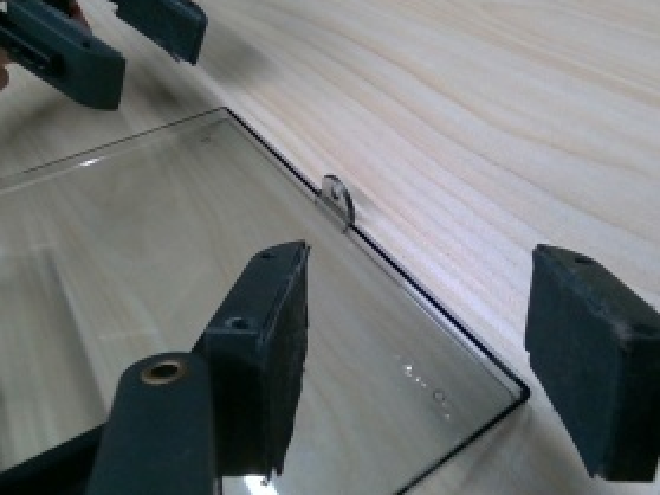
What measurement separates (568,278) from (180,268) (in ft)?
0.484

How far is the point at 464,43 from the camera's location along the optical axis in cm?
21.6

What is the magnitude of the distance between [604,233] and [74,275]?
0.637 feet

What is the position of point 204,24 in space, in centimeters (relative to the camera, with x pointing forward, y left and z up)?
(22.8, 5.4, 9.7)

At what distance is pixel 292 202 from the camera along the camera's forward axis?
0.194 metres

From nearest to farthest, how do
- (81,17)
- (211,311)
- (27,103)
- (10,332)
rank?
(211,311), (10,332), (81,17), (27,103)

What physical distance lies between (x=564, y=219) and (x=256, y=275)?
0.347ft

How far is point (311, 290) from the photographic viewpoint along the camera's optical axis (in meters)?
0.168

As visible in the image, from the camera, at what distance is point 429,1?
0.800 ft

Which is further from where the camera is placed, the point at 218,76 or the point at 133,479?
the point at 218,76

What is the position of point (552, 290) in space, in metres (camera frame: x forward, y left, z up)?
(0.083, -0.037, -0.007)

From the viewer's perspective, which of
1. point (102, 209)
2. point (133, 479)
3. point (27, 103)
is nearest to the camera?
point (133, 479)

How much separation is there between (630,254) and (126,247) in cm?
18.0

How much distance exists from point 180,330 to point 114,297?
3.8 centimetres

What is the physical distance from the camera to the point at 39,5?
179mm

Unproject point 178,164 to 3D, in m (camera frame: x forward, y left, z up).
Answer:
(0.232, 0.066, 0.037)

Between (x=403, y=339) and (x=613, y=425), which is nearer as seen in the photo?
(x=613, y=425)

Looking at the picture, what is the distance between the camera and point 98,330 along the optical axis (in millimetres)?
190

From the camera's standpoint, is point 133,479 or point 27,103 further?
point 27,103

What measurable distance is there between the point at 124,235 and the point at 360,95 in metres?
0.114

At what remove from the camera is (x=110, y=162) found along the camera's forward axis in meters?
0.253

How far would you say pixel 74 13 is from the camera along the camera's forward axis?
25.2cm

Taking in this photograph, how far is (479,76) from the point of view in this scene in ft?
0.656
